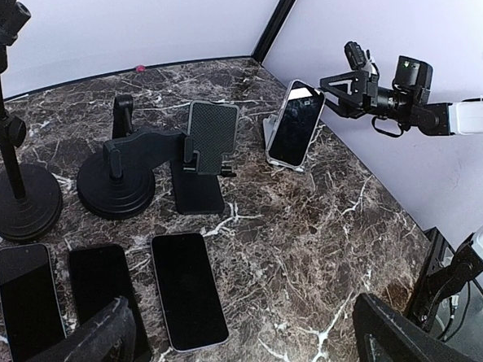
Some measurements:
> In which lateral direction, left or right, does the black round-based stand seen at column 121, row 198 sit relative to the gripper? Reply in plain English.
The black round-based stand seen at column 121, row 198 is positioned to the gripper's left.
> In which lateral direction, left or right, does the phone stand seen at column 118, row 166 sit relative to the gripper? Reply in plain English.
The phone stand seen at column 118, row 166 is positioned to the gripper's left.
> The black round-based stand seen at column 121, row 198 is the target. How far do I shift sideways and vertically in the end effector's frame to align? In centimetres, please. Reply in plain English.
In the tool frame, pointing the fingers straight at the black round-based stand seen at column 121, row 198 calls for a shift of 15.5 cm to the left and 8.7 cm down.
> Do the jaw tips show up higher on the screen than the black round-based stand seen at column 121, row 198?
No.
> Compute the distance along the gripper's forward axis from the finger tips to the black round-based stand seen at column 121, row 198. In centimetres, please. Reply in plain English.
The gripper's remaining advance to be level with the black round-based stand seen at column 121, row 198 is 22.8 cm.
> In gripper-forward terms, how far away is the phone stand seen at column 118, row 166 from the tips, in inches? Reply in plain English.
The phone stand seen at column 118, row 166 lies ahead of the gripper tips, along the gripper axis, by 5.0 in.
